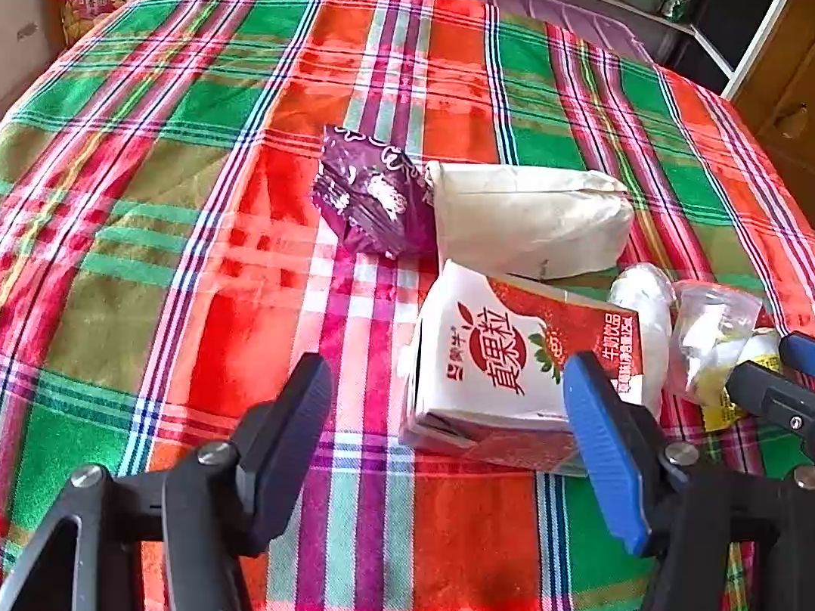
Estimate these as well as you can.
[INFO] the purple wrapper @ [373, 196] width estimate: 4.3 cm
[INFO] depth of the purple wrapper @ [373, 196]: 14.9 cm
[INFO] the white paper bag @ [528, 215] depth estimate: 17.2 cm
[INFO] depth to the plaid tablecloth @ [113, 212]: 16.1 cm
